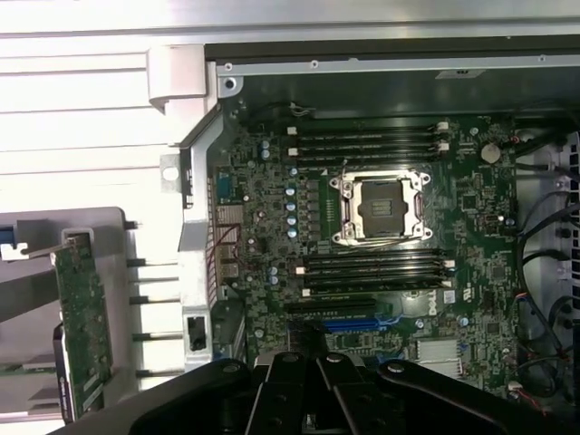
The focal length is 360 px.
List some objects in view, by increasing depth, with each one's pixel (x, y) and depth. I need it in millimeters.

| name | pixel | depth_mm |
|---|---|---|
| black cable | [255, 114] | 311 |
| green circuit board card | [87, 344] | 317 |
| silver CPU socket | [379, 207] | 357 |
| black cable | [562, 301] | 358 |
| green computer motherboard | [397, 236] | 359 |
| black cable | [530, 383] | 368 |
| black cable | [560, 170] | 372 |
| black cable | [556, 255] | 379 |

